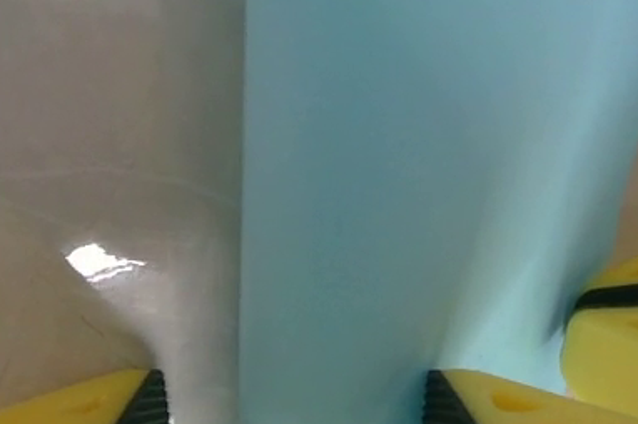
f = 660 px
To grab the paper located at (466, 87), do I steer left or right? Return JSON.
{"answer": "right"}
